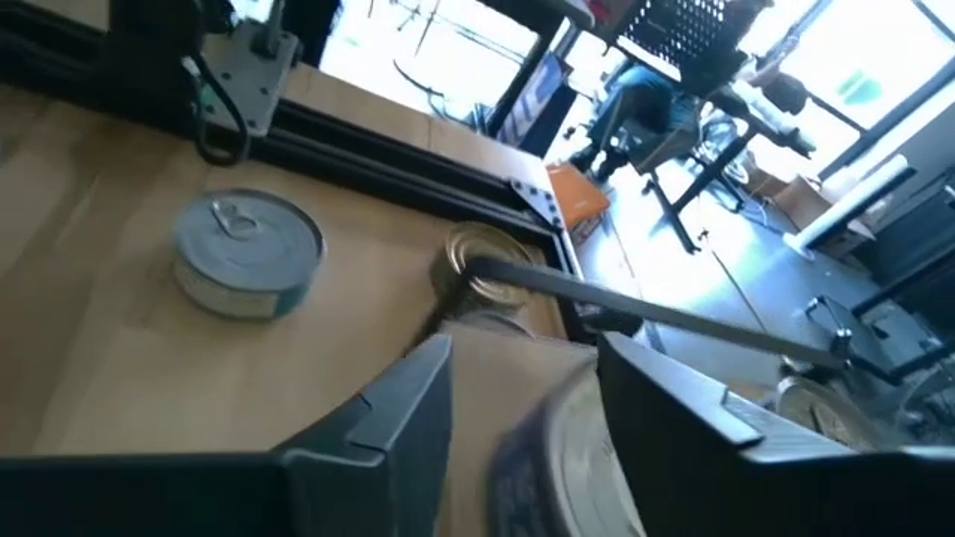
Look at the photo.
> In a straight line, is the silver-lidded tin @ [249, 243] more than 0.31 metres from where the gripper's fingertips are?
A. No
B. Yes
A
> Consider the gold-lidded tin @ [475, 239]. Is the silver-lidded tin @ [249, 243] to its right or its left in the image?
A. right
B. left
B
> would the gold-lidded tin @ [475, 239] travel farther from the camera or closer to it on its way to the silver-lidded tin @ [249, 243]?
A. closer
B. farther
A
